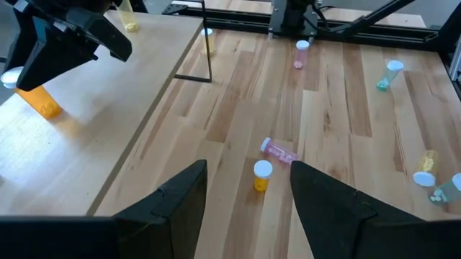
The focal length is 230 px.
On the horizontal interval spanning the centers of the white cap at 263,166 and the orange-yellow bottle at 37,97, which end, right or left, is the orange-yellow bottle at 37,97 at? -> Left.
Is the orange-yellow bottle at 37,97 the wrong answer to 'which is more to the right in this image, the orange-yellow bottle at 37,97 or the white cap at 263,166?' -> Yes.
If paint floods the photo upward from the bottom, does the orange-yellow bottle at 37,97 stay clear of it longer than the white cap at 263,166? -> Yes.
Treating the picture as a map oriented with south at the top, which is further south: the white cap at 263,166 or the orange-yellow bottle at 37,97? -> The orange-yellow bottle.
